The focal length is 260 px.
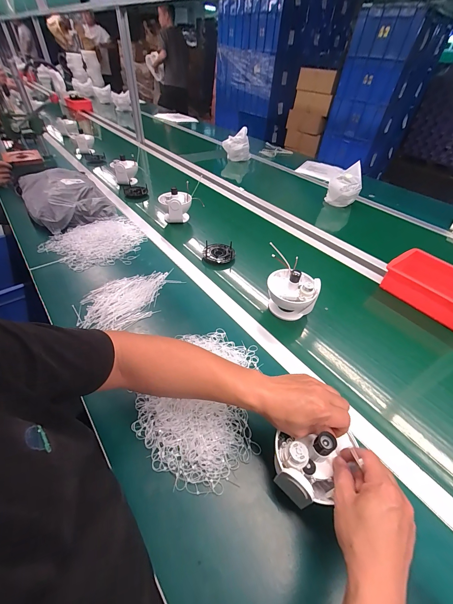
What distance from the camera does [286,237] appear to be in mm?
972

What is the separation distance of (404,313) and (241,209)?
0.677 m

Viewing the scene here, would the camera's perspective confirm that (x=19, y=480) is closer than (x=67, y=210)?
Yes

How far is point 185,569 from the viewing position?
31.7 cm

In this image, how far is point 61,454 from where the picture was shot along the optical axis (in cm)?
27.0

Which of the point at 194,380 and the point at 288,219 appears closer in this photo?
the point at 194,380

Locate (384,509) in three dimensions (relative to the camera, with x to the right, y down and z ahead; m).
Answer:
(0.160, 0.210, 0.258)

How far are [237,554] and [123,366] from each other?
0.933 ft

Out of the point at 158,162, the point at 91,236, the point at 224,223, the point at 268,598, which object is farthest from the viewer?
the point at 158,162

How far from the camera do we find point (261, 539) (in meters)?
0.341

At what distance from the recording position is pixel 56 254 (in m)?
0.749

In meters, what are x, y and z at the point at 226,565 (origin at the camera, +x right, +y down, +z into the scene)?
(0.000, 0.330, 0.320)

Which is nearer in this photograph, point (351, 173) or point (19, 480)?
point (19, 480)

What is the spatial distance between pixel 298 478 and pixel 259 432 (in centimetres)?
11.7

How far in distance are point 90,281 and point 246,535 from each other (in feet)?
2.098

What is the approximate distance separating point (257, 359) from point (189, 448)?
0.703 feet

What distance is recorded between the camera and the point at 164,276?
2.325 feet

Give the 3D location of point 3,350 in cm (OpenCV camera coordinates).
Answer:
(-20.4, 4.4, 23.3)

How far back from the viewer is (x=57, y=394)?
286 millimetres

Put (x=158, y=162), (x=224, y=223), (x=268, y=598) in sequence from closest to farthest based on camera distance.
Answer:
(x=268, y=598)
(x=224, y=223)
(x=158, y=162)

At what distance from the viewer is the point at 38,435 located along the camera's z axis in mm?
243

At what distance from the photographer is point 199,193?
0.968 meters

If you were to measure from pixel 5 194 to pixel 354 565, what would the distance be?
1.463 m
